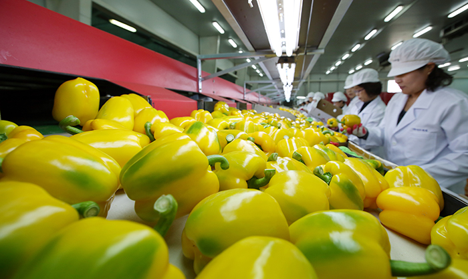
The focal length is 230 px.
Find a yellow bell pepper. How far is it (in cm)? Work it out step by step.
Location: (170, 174)
Edges: (123, 187), (224, 160)
Apparent size = √((224 - 123)² + (187 - 160)²) = 105 px
Real size ≈ 11.8 cm
Distance from the camera = focal length × real size / apparent size = 230 × 11.8 / 105 = 25.8 cm
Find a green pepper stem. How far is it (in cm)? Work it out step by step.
Location: (422, 267)
Edges: (392, 271), (449, 255)
Apparent size = √((449 - 392)² + (271 - 255)²) = 59 px
Real size ≈ 4.4 cm
Distance from the camera = focal length × real size / apparent size = 230 × 4.4 / 59 = 17.2 cm
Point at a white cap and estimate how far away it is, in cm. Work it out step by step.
Location: (416, 55)
Edges: (390, 62), (444, 49)
Apparent size = √((444 - 390)² + (62 - 49)²) = 56 px
Real size ≈ 23.7 cm
Distance from the camera = focal length × real size / apparent size = 230 × 23.7 / 56 = 97.3 cm
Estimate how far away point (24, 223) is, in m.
0.156
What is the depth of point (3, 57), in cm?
54.7
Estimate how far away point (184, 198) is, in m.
0.280
